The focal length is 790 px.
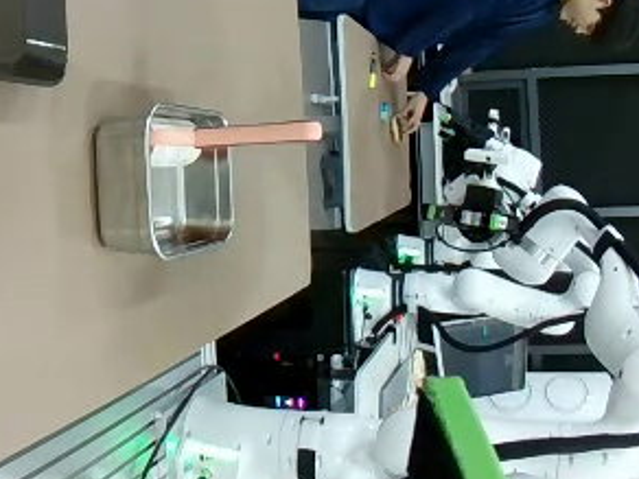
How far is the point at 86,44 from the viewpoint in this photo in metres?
0.61

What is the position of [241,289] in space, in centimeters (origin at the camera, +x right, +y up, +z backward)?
(-9.3, -6.1, -95.9)

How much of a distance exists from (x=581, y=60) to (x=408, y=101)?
1.85 m

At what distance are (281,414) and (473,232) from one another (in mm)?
410

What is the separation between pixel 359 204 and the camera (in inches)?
88.23

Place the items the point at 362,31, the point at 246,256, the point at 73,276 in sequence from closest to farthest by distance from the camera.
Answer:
1. the point at 73,276
2. the point at 246,256
3. the point at 362,31

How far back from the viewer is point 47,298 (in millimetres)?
558

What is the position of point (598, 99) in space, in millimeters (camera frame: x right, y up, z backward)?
(1633, 774, -4381)

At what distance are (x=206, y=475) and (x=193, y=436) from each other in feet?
0.20

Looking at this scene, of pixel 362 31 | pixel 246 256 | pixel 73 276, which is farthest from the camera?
pixel 362 31

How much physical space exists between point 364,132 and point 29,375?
72.60 inches

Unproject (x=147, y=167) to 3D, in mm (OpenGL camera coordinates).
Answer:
(-131, 55, -599)

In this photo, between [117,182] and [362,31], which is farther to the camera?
[362,31]

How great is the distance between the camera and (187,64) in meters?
0.81

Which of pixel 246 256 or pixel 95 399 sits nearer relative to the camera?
pixel 95 399

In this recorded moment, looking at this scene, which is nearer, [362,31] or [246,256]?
[246,256]

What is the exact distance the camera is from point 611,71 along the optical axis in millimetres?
4320

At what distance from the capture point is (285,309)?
2.17 m

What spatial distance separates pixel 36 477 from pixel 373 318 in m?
1.59

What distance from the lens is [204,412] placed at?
1.13 m

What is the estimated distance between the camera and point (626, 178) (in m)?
4.40

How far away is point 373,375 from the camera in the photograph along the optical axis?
2.40 meters

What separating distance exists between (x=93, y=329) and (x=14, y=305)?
11.1 cm
